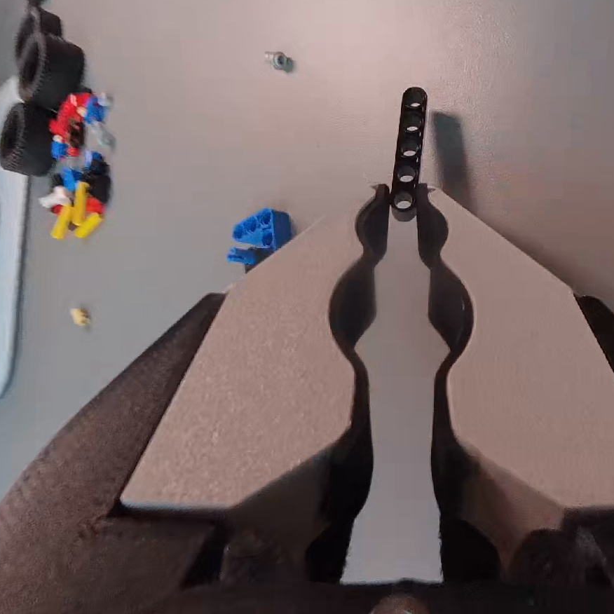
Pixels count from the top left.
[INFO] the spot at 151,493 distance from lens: 0.07 meters
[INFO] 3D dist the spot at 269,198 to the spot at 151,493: 0.16 meters
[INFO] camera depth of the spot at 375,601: 0.06 meters
